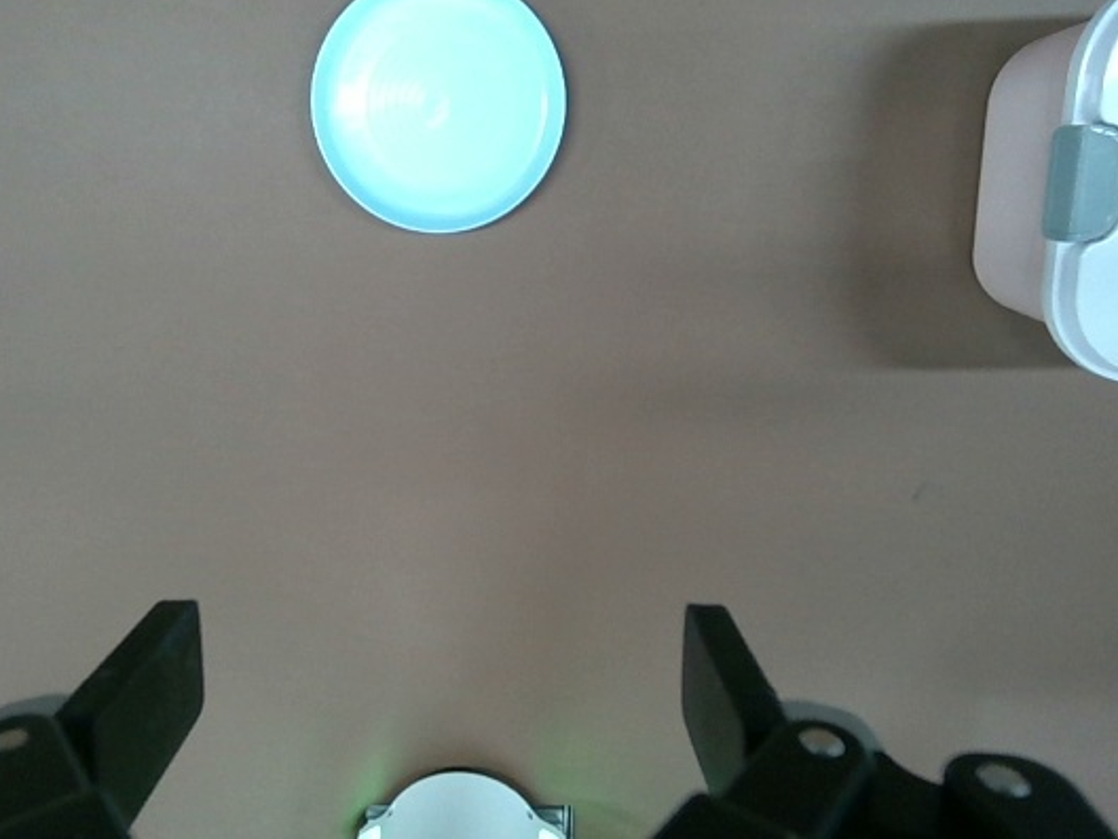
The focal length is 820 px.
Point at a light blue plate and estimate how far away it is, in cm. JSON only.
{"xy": [438, 102], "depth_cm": 60.3}
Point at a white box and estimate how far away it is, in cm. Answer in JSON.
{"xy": [1104, 282], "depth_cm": 46.6}
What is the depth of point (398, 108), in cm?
60.5
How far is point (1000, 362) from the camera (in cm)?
63.5
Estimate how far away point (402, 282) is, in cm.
63.9
